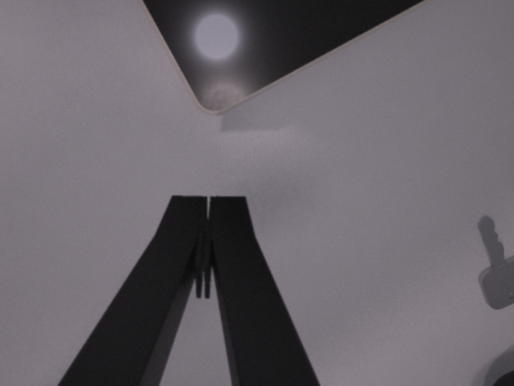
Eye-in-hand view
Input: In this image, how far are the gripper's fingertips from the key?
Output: ~6.3 in
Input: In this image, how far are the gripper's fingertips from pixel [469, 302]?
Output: ~6.3 in
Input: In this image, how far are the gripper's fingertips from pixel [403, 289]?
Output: ~5.0 in
